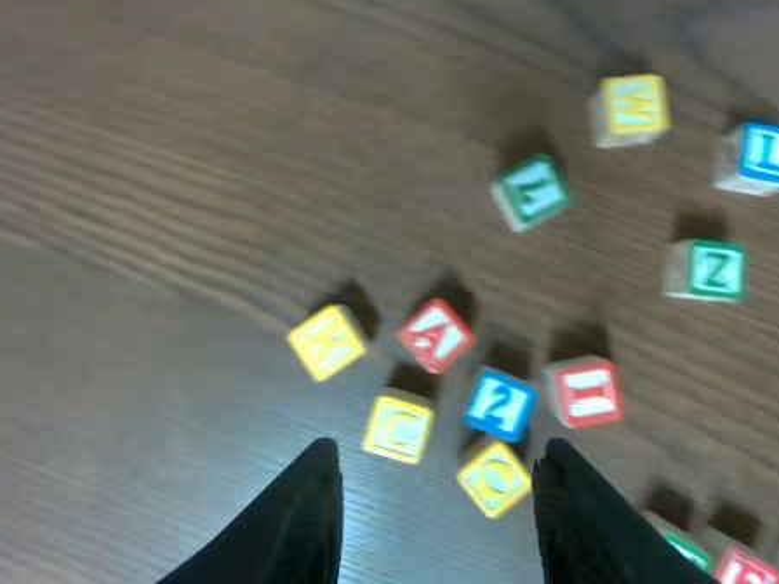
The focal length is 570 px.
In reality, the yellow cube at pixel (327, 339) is 0.03 metres wide.
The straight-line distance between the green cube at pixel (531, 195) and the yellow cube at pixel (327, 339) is 0.13 metres.
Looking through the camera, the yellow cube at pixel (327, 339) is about 0.30 metres away.
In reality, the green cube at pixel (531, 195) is 0.04 metres wide.
